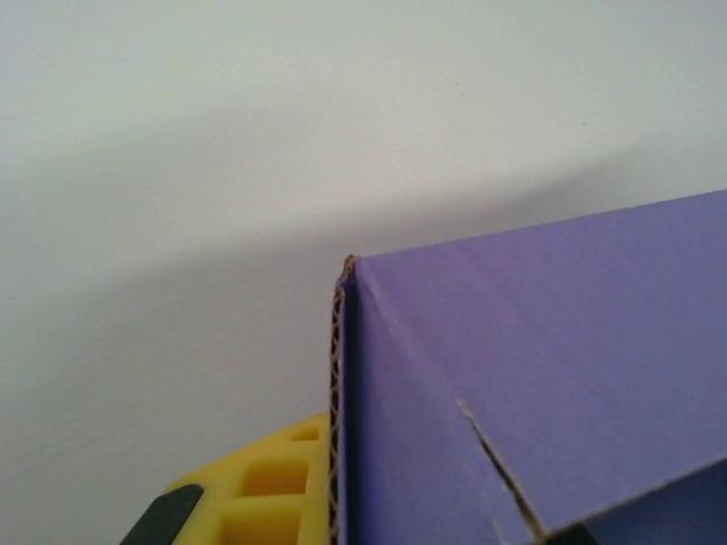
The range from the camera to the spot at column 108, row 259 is 14.9 cm.
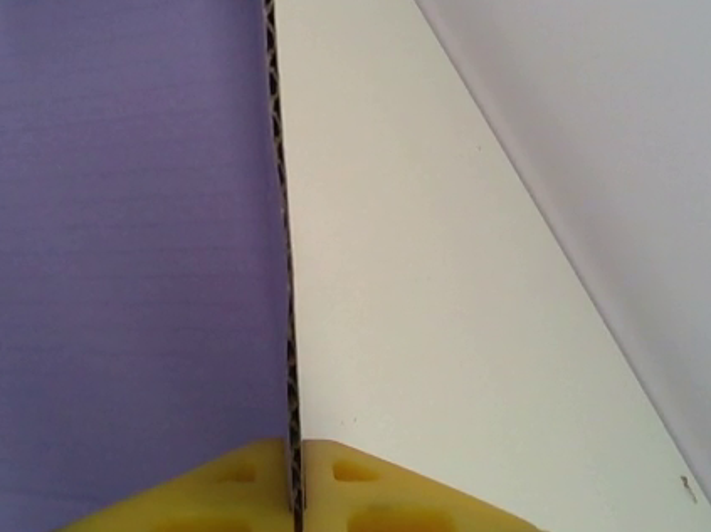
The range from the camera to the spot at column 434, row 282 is 34.7 cm.
